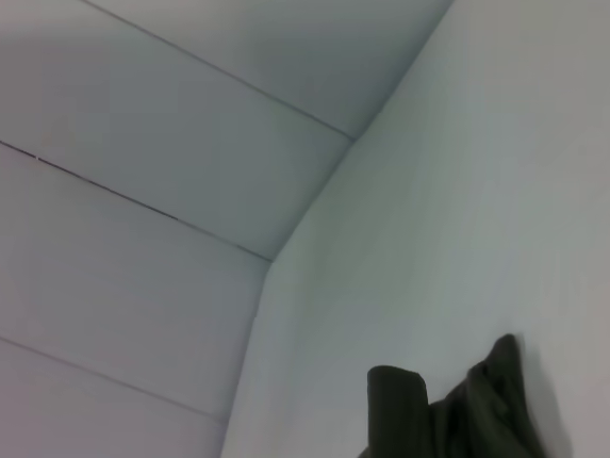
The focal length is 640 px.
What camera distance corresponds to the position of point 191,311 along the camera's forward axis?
1.22 meters

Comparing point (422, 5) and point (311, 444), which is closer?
point (311, 444)

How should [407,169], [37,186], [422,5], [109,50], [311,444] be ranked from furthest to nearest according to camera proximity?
[37,186], [109,50], [422,5], [407,169], [311,444]

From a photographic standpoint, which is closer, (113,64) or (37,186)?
(113,64)

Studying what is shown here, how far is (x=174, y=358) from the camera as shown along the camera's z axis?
3.770 ft

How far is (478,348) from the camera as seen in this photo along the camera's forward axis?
0.46m

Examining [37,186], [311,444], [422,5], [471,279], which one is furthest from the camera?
[37,186]

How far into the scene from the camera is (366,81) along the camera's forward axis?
1.07 metres

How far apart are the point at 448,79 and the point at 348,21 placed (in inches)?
10.11

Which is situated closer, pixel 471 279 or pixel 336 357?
pixel 471 279

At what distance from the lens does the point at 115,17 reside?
1055 millimetres

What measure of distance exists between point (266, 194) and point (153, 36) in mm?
355

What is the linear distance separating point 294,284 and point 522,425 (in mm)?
741

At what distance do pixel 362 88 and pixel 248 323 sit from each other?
503 millimetres

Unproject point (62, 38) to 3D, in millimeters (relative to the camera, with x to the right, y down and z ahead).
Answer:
(-401, -315, 1092)

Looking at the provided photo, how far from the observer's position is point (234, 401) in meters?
1.13

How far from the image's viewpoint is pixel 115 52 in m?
1.09

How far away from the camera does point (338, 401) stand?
2.198ft

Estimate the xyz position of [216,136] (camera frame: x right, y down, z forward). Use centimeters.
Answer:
(-16.1, -16.8, 118.1)

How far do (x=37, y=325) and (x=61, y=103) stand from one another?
39.4cm

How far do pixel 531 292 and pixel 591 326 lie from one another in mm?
72

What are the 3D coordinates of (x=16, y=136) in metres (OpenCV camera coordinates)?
(-0.540, -0.173, 1.235)

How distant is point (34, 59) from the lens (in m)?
1.12
